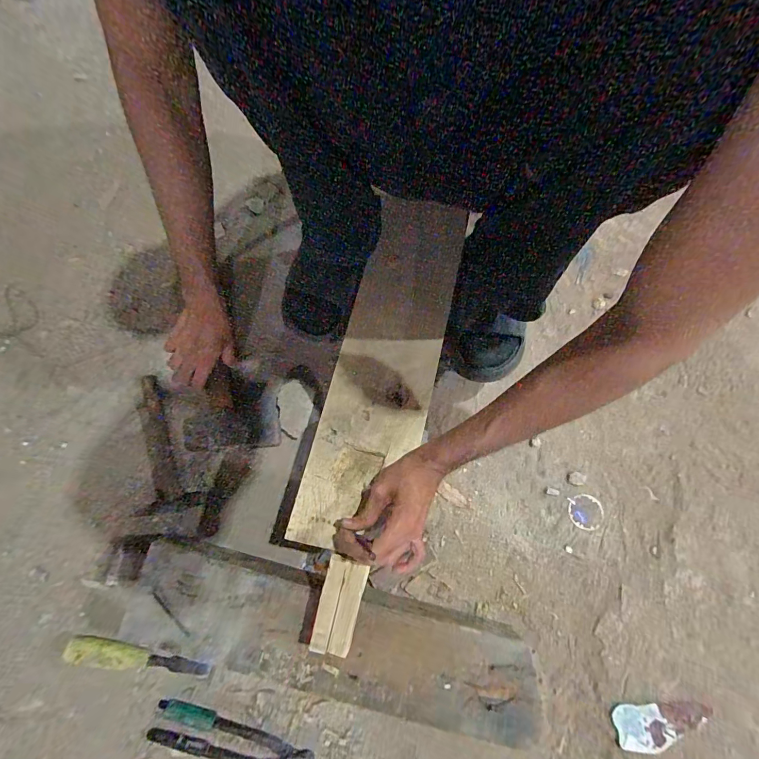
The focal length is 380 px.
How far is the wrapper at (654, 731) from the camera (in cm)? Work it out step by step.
Edge pixels: (611, 720), (710, 716)
Physical size ≈ 13.5 cm
Apparent size = √((710 − 611)² + (720 − 716)²) = 99 px
Depth = focal length × physical size / apparent size = 380 × 13.5 / 99 = 51.8 cm
